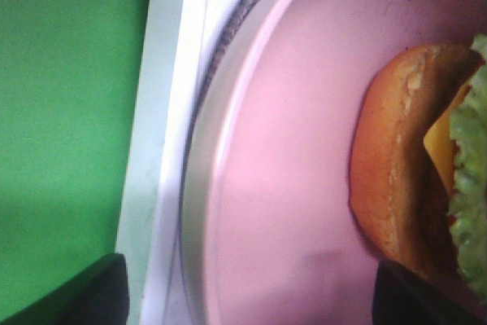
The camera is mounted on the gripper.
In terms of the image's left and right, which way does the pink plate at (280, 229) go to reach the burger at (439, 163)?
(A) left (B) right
B
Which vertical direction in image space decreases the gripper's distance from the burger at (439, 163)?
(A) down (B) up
B
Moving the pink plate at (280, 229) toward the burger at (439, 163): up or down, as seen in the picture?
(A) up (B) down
A
